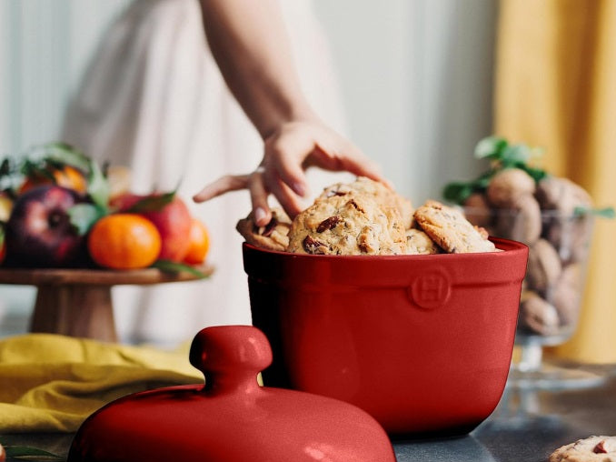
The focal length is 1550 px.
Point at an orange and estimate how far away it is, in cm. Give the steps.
Position in the image: (124, 242)
Endpoints: (87, 240), (160, 243)
Size in the image = √((160 − 87)² + (243 − 240)²) = 73 px
Real size ≈ 6.5 cm
Distance from the camera = focal length × real size ÷ size in the image = 1550 × 6.5 ÷ 73 = 138.0 cm
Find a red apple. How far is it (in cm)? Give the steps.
Position in the image: (44, 230)
Endpoints: (39, 266), (51, 185)
Size in the image = √((51 − 39)² + (266 − 185)²) = 82 px
Real size ≈ 7.5 cm
Distance from the camera = focal length × real size ÷ size in the image = 1550 × 7.5 ÷ 82 = 141.8 cm
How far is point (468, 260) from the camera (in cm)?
95.6
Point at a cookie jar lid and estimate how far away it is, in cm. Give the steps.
Position in the image: (232, 437)
Endpoints: (79, 429), (390, 443)
Size in the image = √((390 − 79)² + (443 − 429)²) = 311 px
Real size ≈ 17.0 cm
Distance from the camera = focal length × real size ÷ size in the image = 1550 × 17.0 ÷ 311 = 84.7 cm
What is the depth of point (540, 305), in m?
1.335
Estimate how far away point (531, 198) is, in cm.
135.4
